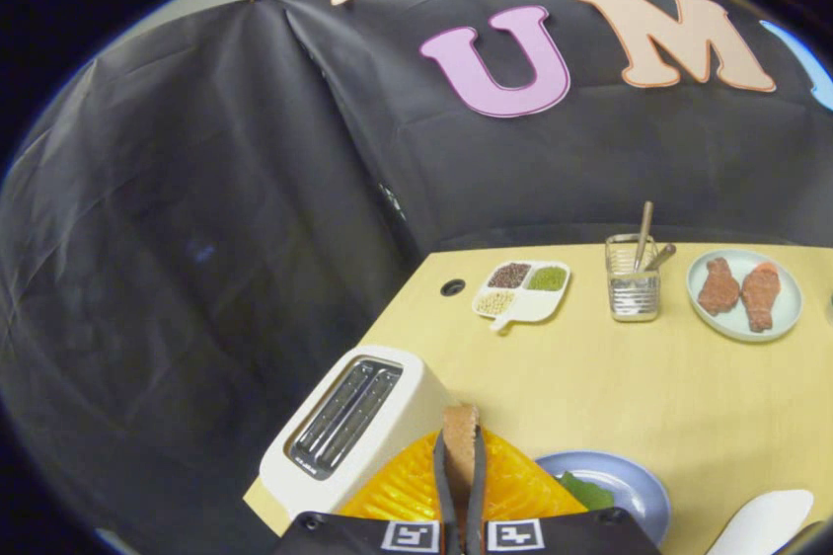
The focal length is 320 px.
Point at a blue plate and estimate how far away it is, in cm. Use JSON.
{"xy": [598, 467], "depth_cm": 27.5}
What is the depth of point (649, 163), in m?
0.514
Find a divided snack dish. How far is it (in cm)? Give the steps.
Location: (506, 302)
Endpoints: (471, 303), (568, 279)
Size in the image = sqrt((568 - 471)**2 + (303 - 279)**2) = 100 px
Real size ~ 17.9 cm
Distance = focal length * real size / size in the image = 320 * 17.9 / 100 = 57.3 cm
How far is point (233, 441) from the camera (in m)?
0.539
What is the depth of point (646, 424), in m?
0.310
